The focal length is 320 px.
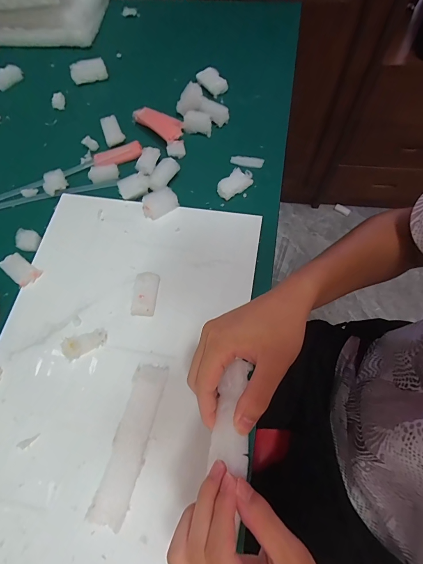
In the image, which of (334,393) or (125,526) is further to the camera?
(334,393)

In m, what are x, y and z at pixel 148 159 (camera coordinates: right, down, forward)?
(-0.094, -0.184, 0.473)

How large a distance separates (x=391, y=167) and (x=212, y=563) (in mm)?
1198

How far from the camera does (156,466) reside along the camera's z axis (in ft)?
1.083

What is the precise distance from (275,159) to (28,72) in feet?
1.594

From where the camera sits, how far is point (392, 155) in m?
1.017

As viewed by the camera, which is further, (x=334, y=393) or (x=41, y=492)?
(x=334, y=393)

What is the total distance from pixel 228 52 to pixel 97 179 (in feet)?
1.035

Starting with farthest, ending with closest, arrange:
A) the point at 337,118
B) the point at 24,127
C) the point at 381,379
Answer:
1. the point at 337,118
2. the point at 24,127
3. the point at 381,379

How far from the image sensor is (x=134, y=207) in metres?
0.450

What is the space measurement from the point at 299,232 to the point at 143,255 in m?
0.950

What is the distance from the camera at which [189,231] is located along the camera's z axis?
0.436 meters

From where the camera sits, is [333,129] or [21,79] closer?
[21,79]

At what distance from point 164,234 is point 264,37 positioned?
1.340ft

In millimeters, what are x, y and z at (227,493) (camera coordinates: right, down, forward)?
(11, 140, 209)

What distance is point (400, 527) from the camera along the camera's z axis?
0.341m

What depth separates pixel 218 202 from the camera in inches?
18.17

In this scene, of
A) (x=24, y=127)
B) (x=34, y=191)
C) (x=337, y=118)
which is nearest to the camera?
(x=34, y=191)

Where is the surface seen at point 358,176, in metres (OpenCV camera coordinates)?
(0.527, -0.379, 1.135)

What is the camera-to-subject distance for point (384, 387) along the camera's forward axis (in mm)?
363

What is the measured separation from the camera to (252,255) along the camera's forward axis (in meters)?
0.425

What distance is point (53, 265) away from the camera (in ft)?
1.387

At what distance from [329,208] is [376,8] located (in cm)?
67.9
